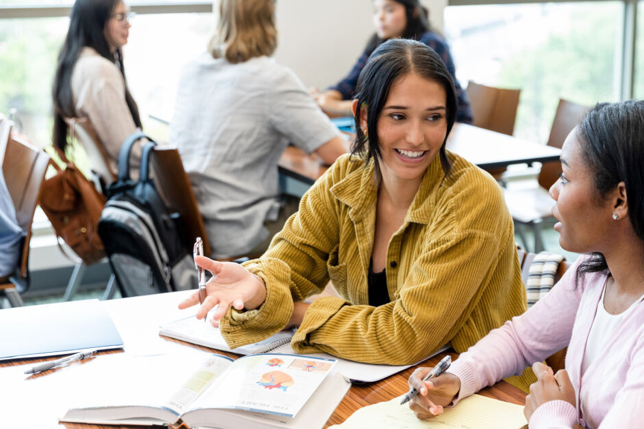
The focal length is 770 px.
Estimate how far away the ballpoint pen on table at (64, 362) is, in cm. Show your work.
Edge pixels: (23, 373), (97, 351)
Physical size: about 13.8 cm
Apparent size = sqrt((97 - 23)^2 + (373 - 351)^2) = 77 px
Distance = focal length * physical size / apparent size = 770 * 13.8 / 77 = 138.0 cm
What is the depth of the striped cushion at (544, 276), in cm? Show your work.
Edge pixels: (530, 253), (530, 307)
Physical size: about 12.0 cm
Apparent size = 307 - 253 = 54 px
Distance = focal length * physical size / apparent size = 770 * 12.0 / 54 = 171.1 cm
